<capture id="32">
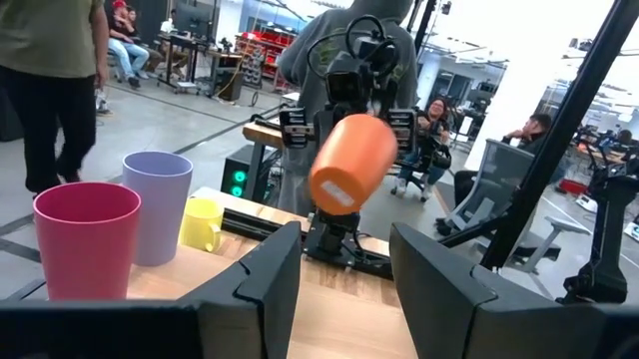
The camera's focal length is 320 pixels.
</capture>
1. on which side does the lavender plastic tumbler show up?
Left
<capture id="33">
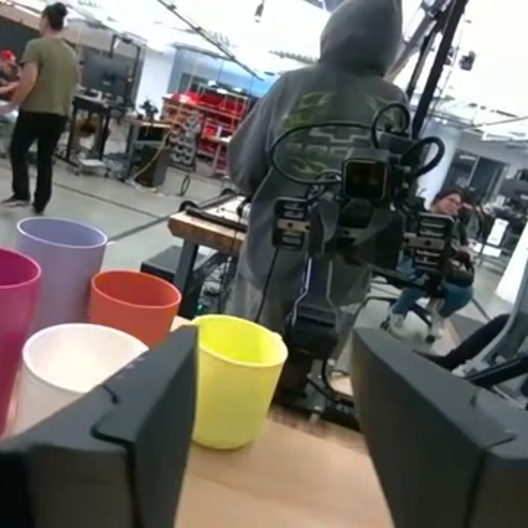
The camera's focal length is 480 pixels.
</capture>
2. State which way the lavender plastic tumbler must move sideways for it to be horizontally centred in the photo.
Right
